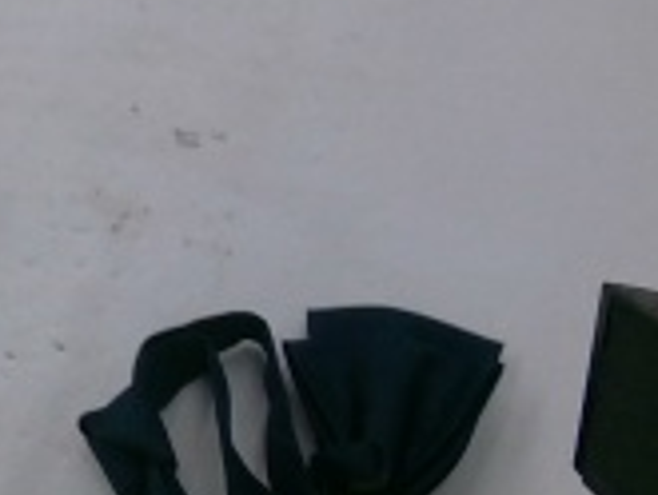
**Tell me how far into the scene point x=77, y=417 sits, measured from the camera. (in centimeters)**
22 centimeters

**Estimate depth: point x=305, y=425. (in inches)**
8 inches

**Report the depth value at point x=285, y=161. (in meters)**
0.25 meters

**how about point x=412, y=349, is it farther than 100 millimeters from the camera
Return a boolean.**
true

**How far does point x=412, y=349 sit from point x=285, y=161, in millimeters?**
72 millimeters

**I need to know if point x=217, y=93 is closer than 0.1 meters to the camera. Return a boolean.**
false

